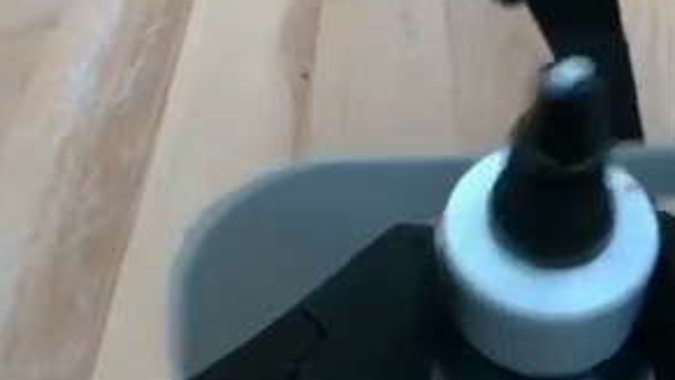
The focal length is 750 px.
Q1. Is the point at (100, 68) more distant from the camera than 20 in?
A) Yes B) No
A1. B

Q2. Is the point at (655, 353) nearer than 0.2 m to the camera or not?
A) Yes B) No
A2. A

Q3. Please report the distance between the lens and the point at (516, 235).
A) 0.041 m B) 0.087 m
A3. B

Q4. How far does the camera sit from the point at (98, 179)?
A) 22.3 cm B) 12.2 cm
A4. A

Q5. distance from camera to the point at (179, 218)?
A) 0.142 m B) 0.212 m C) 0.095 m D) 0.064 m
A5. B

